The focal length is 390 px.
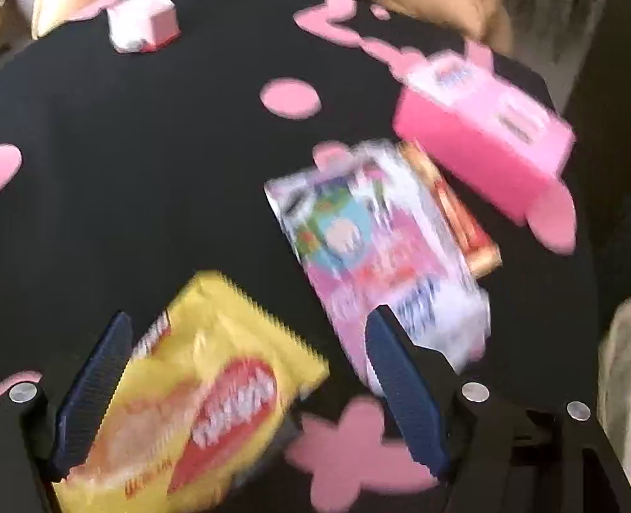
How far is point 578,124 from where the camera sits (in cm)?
59.6

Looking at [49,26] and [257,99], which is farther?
[49,26]

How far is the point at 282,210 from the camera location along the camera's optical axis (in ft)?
0.590

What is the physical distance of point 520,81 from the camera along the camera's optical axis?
0.343 metres

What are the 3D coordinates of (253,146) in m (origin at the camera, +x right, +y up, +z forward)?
(-0.037, 0.067, 0.230)

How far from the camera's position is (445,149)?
0.761 feet

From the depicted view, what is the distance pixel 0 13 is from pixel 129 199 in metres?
1.870

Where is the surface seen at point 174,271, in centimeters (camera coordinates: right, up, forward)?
(-6.5, -0.8, 17.6)

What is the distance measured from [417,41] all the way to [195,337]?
36.1 centimetres

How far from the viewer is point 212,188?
0.207 meters

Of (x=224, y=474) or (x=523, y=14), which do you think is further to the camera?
(x=523, y=14)

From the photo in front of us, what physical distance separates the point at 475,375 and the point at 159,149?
21.5 centimetres

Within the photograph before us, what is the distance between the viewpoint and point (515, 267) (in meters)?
0.205

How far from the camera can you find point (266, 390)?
0.137 m

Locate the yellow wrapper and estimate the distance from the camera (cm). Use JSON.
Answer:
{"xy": [197, 415], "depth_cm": 12.9}

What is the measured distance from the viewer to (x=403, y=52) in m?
0.332

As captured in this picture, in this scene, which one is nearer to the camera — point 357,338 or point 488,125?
point 357,338
